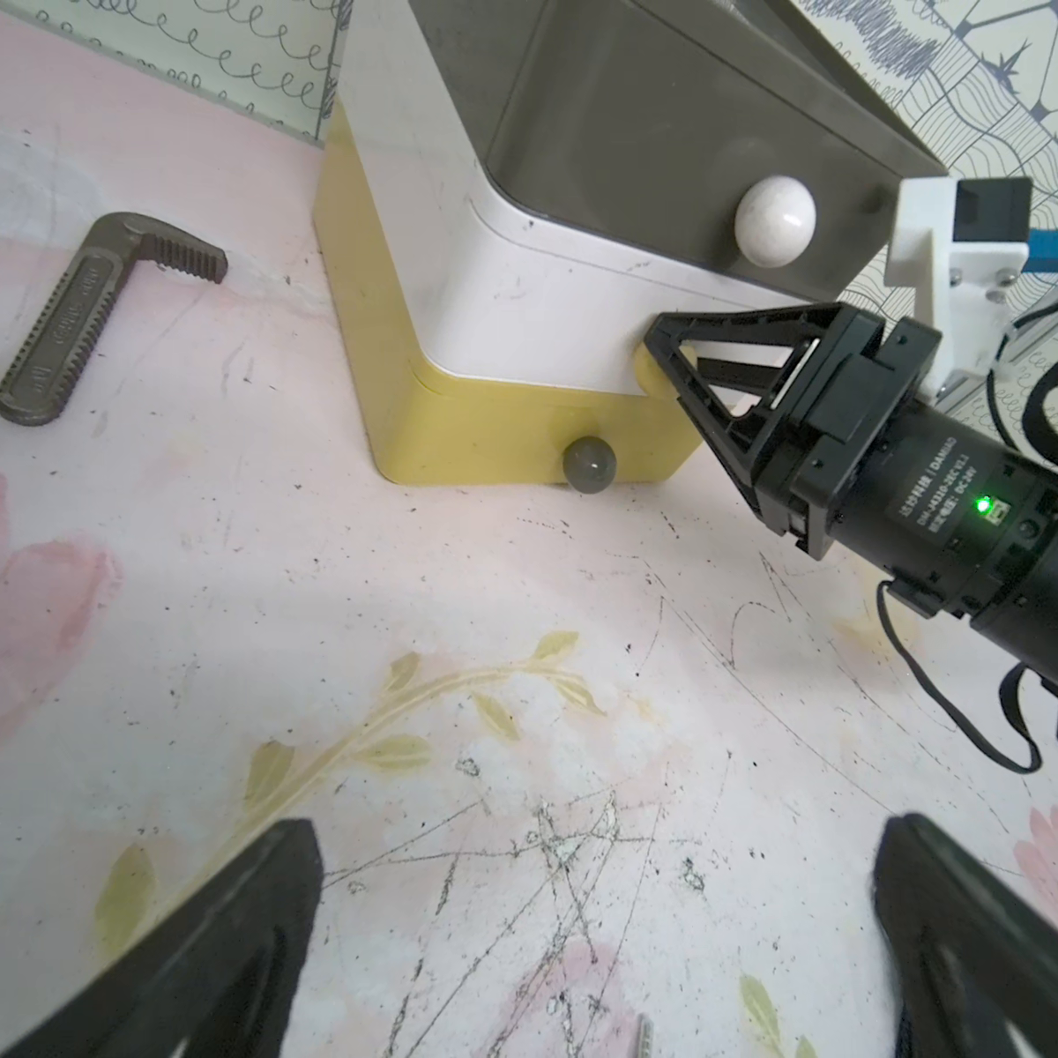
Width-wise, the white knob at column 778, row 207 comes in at 3 cm.
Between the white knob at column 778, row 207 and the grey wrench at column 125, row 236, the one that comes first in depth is the white knob.
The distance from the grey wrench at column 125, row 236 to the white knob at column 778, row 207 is 29 cm.
